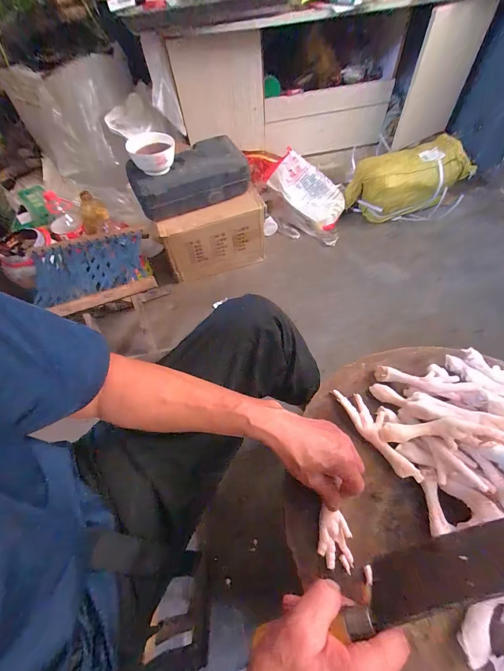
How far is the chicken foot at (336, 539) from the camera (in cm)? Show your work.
Edges: (323, 503), (349, 574)
Real span ≈ 8.9 cm
Apparent span = sqrt((349 - 323)^2 + (574 - 503)^2) = 76 px
Focal length ≈ 290 px
Distance = focal length * real span / apparent span = 290 * 8.9 / 76 = 34.0 cm
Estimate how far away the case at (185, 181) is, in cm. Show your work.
Edges: (134, 193), (248, 163)
Real span ≈ 35.4 cm
Apparent span = sqrt((248 - 134)^2 + (193 - 163)^2) = 118 px
Distance = focal length * real span / apparent span = 290 * 35.4 / 118 = 87.0 cm
